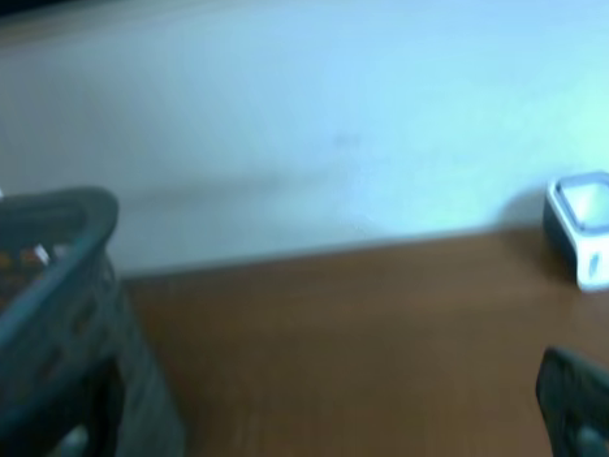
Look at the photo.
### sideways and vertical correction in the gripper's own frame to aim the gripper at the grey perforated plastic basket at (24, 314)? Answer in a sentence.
You'd move 149 mm left and 56 mm down.

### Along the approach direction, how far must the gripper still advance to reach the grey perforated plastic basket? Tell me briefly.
Still 91 mm.

